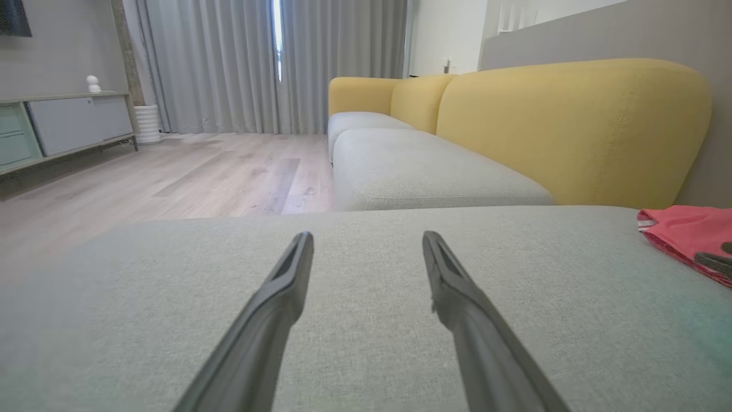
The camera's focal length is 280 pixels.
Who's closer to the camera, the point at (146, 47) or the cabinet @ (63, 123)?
the cabinet @ (63, 123)
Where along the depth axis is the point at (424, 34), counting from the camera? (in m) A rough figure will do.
2.66 m
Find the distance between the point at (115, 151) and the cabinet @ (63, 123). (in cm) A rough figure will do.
77 cm
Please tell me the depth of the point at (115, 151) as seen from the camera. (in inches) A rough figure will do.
92 in
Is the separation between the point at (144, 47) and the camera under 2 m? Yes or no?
no
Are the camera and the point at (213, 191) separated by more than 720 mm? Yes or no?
yes
